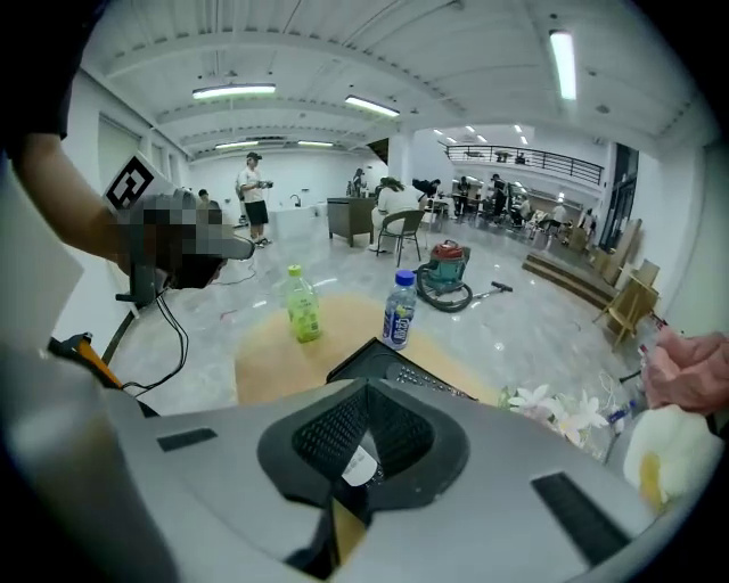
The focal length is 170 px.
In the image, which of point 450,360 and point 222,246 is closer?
point 222,246

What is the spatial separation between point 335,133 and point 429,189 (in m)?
3.239

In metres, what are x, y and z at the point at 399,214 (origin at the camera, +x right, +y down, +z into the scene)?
(0.356, -0.855, 1.773)

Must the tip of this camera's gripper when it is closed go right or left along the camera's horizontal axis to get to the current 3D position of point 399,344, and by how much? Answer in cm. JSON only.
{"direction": "right", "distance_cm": 9.1}

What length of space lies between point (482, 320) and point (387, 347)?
48.27 inches

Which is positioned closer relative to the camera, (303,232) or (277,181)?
(303,232)

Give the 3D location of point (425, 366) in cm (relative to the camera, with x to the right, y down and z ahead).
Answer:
(14.7, 18.4, 39.9)

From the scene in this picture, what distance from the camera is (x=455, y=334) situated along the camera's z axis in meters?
1.104

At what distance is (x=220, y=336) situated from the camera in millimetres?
1009

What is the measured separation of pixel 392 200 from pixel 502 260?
2.213 m

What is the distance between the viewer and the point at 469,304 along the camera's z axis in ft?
4.571

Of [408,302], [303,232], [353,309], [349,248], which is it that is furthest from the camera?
[303,232]

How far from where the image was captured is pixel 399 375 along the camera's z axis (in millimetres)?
281

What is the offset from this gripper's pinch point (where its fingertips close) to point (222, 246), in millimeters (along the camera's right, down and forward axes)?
(-151, -104, 47)

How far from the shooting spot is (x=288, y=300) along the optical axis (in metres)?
0.395

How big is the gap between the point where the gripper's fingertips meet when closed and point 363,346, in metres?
0.250

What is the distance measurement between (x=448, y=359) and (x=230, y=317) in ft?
5.096

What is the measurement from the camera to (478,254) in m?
2.623

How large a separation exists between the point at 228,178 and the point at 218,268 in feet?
21.093

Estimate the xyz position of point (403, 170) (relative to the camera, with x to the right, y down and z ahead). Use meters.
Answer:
(0.984, -3.259, 3.961)

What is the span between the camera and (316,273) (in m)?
1.871

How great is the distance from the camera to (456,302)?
1379mm

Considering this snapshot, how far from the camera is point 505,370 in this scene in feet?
2.687

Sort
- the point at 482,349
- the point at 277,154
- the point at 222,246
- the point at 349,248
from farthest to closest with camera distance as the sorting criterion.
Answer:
the point at 277,154 > the point at 349,248 > the point at 482,349 > the point at 222,246

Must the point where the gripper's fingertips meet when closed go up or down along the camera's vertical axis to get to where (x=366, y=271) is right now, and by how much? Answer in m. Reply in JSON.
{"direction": "up", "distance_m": 0.289}

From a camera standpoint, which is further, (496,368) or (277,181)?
(277,181)

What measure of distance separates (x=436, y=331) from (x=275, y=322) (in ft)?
3.306
